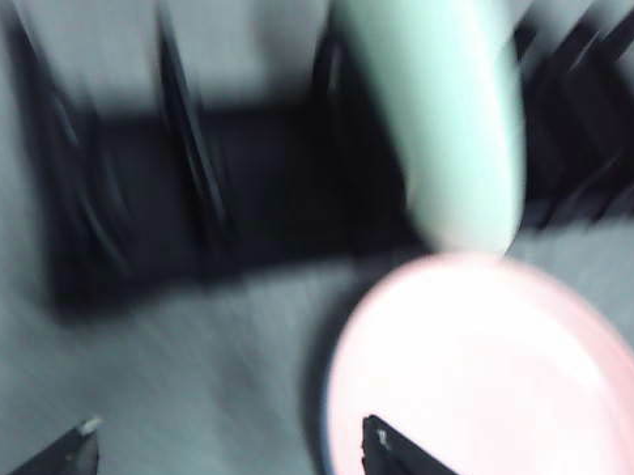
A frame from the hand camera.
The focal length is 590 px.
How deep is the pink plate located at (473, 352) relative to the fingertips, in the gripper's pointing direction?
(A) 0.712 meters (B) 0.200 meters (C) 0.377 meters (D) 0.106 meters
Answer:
(B)
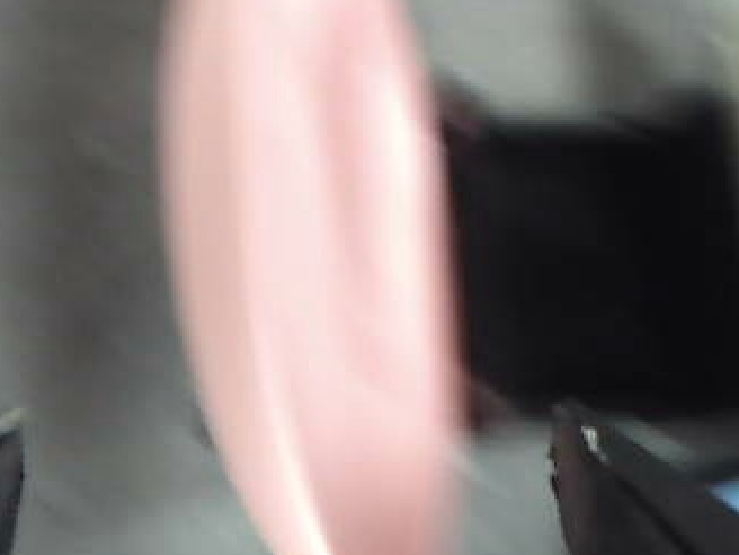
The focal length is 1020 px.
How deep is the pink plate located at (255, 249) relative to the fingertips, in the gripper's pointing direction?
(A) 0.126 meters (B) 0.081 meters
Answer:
(B)
